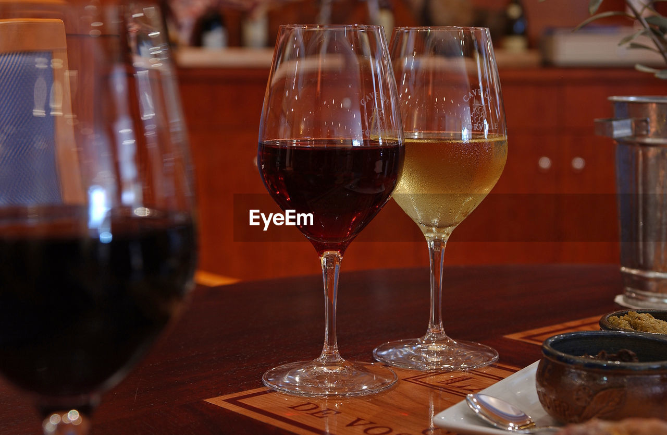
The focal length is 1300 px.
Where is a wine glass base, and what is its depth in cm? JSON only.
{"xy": [329, 378], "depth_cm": 71.1}
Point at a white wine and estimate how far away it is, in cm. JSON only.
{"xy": [448, 178], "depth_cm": 79.7}
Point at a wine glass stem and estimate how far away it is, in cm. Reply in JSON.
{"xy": [329, 305], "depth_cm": 72.7}
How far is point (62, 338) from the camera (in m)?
0.510
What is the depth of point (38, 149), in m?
0.506
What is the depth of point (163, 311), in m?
0.529
